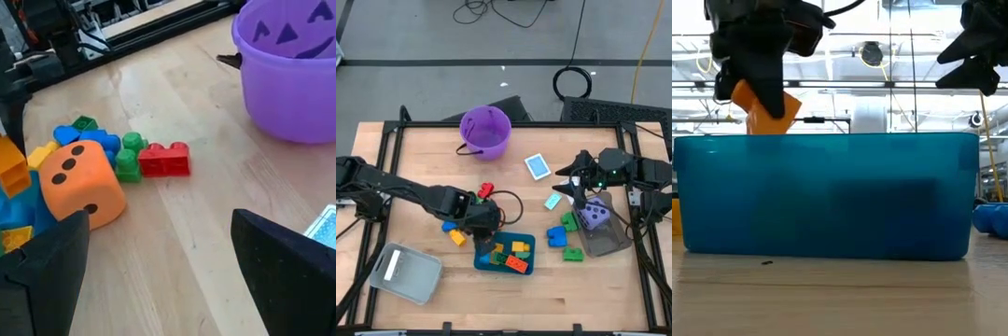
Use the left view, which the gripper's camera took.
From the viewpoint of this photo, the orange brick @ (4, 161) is 29.9 cm away.
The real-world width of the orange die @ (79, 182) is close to 8.2 cm.
